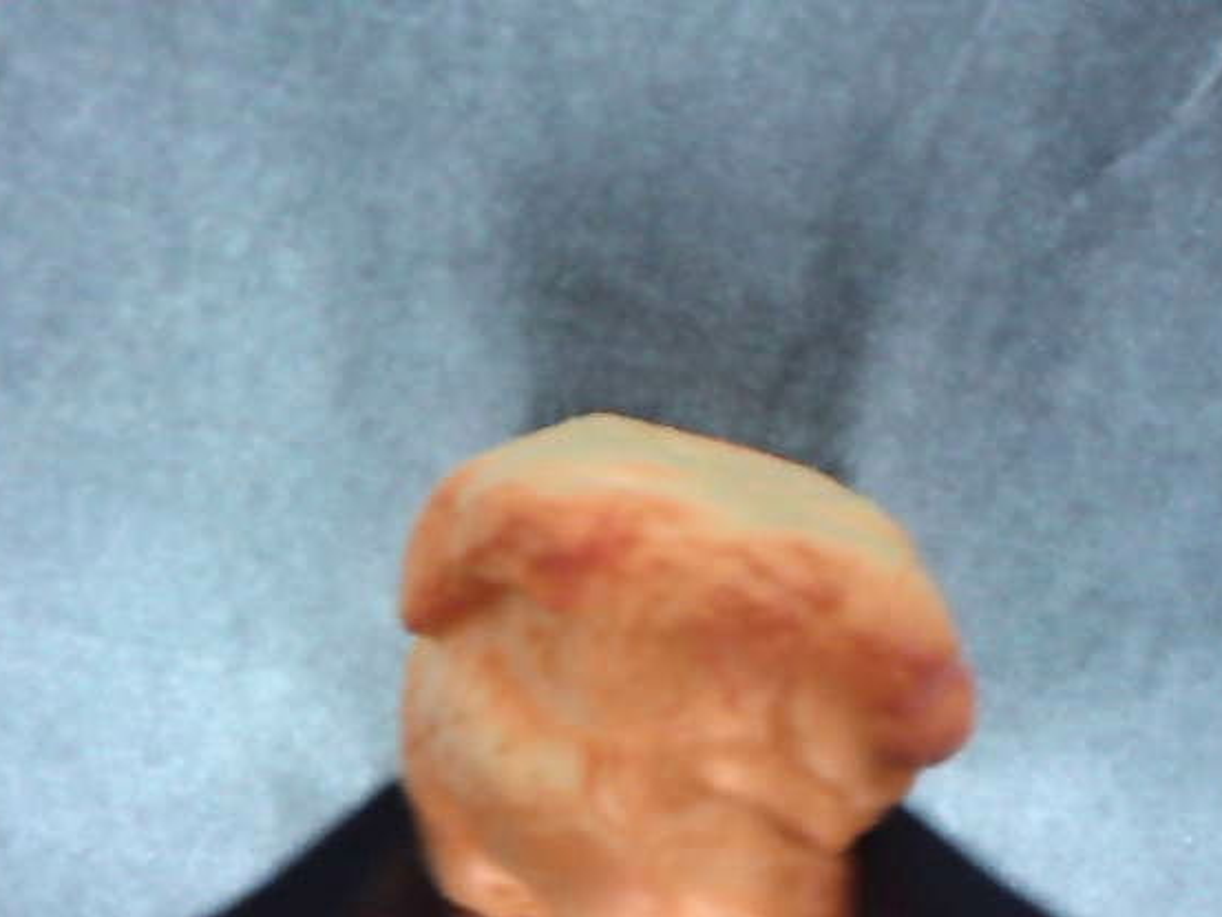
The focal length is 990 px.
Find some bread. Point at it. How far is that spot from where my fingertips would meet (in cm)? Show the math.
Where the fingertips would meet: pixel (633, 766), depth ≈ 12.3 cm
Bread: pixel (677, 730), depth ≈ 7.7 cm
Ahead = object depth - fingertip depth = 7.7 - 12.3 = -4.6 cm
Right of the fingertips ≈ 0.3 cm
Down from the fingertips ≈ -1.4 cm
Distance = √(ahead² + right² + down²) = √((-4.6)² + 0.3² + (-1.4)²) = 4.8 cm
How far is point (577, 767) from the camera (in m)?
0.08
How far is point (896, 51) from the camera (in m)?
0.10
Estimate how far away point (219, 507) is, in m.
0.13
